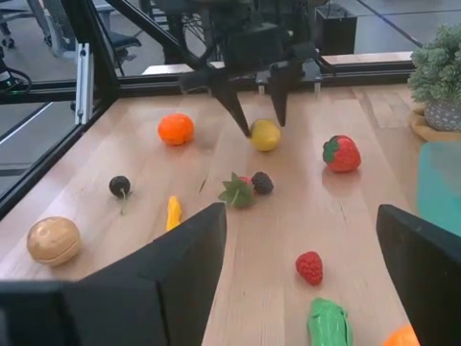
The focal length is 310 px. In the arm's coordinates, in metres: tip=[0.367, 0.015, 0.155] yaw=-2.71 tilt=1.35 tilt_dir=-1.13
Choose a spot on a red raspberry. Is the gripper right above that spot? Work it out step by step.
Red raspberry: at (309, 266)
Where the gripper would land: below the image
Gap right in the image ≈ 0.010 m
Gap up in the image ≈ 0.098 m
Image right, in the arm's axes = (cos(yaw), sin(yaw)) = (cos(-2.71), sin(-2.71)) = (-0.908, -0.418)
Image up, in the arm's axes = (-sin(yaw), cos(yaw)) = (0.418, -0.908)
Move = gap right × image right + gap up × image up = 0.010 × (-0.908, -0.418) + 0.098 × (0.418, -0.908) = (0.032, -0.093) m
Target = tip + move = (0.367, 0.015) + (0.032, -0.093) = (0.399, -0.078) m
Distance to move = √(0.032² + (-0.093)²) = 0.098 m
Lined up (within 0.02 m)? 0.098 ≥ 0.02, so no
